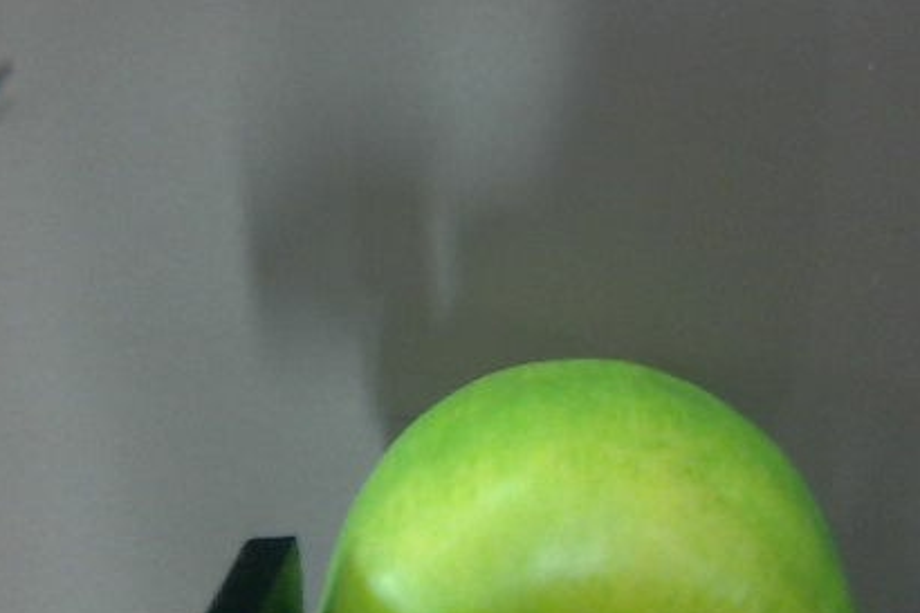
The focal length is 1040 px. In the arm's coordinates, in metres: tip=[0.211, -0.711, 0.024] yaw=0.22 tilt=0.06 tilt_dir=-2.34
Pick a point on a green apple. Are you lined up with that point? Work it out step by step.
Green apple: at (580, 542)
Going straight down, the gripper lands at: (614, 554)
Gap right in the picture ≈ -0.005 m
Gap up in the picture ≈ 0.011 m
Picture right, in the arm's axes = (cos(yaw), sin(yaw)) = (cos(0.22), sin(0.22)) = (0.976, 0.218)
Picture up, in the arm's axes = (-sin(yaw), cos(yaw)) = (-0.218, 0.976)
Move = gap right × picture right + gap up × picture up = -0.005 × (0.976, 0.218) + 0.011 × (-0.218, 0.976) = (-0.007, 0.010) m
Target = tip + move = (0.211, -0.711) + (-0.007, 0.010) = (0.204, -0.701) m
Length of the move = √((-0.007)² + 0.010²) = 0.012 m
Lined up (within 0.02 m)? 0.012 < 0.02, so yes
